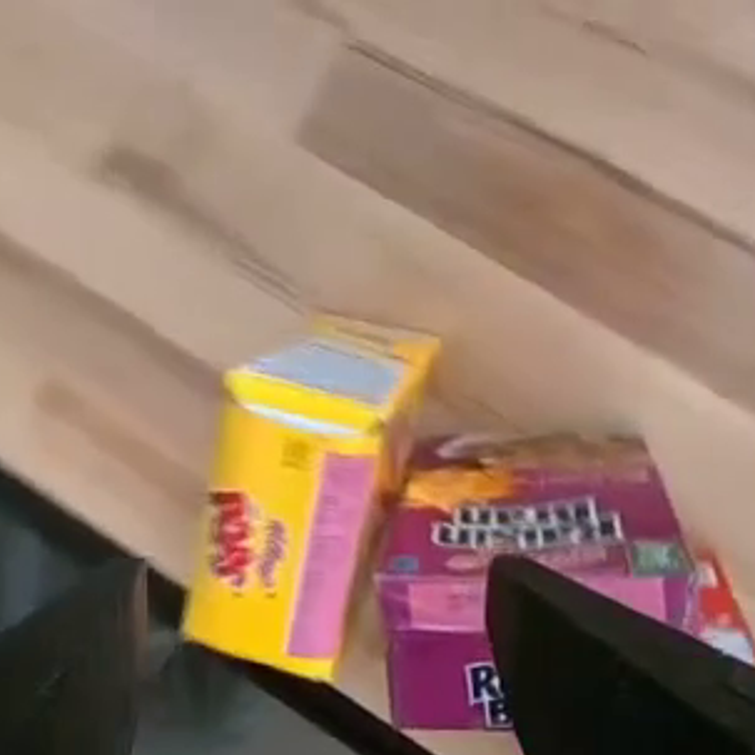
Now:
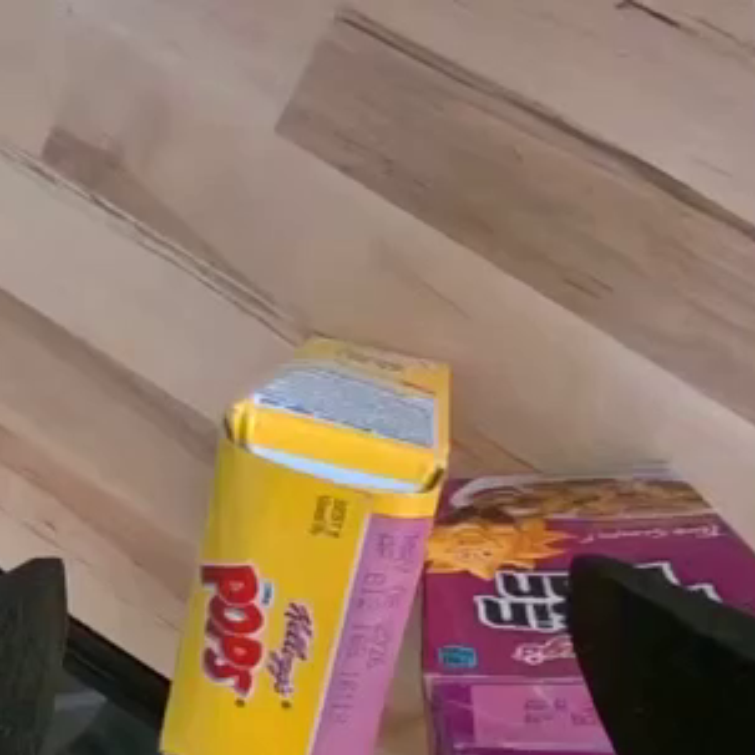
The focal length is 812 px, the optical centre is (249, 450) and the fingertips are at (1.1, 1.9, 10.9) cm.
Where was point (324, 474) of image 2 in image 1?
[291, 422]
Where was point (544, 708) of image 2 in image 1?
[463, 600]
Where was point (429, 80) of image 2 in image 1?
[423, 97]
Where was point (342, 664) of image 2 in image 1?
[310, 565]
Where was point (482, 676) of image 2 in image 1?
[417, 576]
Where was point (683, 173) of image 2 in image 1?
[642, 170]
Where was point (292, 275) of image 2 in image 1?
[309, 262]
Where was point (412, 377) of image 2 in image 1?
[397, 348]
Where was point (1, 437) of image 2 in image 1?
[68, 401]
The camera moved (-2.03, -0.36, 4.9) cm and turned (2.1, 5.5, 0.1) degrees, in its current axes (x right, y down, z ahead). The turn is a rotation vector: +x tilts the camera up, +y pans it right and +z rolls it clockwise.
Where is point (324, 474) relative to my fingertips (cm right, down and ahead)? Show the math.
Match in image 1: (291, 422)
Lens distortion: small
Without the rotation = (291, 422) rotated by (-2.1, -5.5, -0.1) degrees = (213, 452)
Disparity in x = 213 - 324 = -111 px
Pixels from centre = 213 - 249 = -36 px
Depth = (focal length * move right - pixels from centre * move ahead) / disparity = (812 * (-2.03) - (-36) * 4.9) / (-111) = (-1648.36 - (-176.4)) / (-111) = -1471.96 / (-111) = 13.3 cm
Right of the camera = (x - centre x) * depth / focal length = (324 - 249) * 13.3 / 812 = 1.2 cm
Down from the camera = (y - centre y) * depth / focal length = (474 - 450) * 13.3 / 812 = 0.4 cm
Offset = (right, down, depth) - fingertips = (1.2, 0.4, 13.3) - (1.1, 1.9, 10.9) = (0.1, -1.5, 2.4) cm
Would the fingertips close on that exact spot? no
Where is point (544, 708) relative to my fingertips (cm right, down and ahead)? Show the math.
Match in image 1: (463, 600)
Lens distortion: small
Without the rotation = (463, 600) rotated by (-2.1, -5.5, -0.1) degrees = (383, 627)
Disparity in x = 383 - 544 = -161 px
Pixels from centre = 383 - 249 = 134 px
Depth = (focal length * move right - pixels from centre * move ahead) / disparity = (812 * (-2.03) - 134 * 4.9) / (-161) = (-1648.36 - 656.6) / (-161) = -2304.96 / (-161) = 14.3 cm
Right of the camera = (x - centre x) * depth / focal length = (544 - 249) * 14.3 / 812 = 5.2 cm
Down from the camera = (y - centre y) * depth / focal length = (708 - 450) * 14.3 / 812 = 4.5 cm
Offset = (right, down, depth) - fingertips = (5.2, 4.5, 14.3) - (1.1, 1.9, 10.9) = (4.1, 2.6, 3.4) cm
Would the fingertips close on that exact spot? no
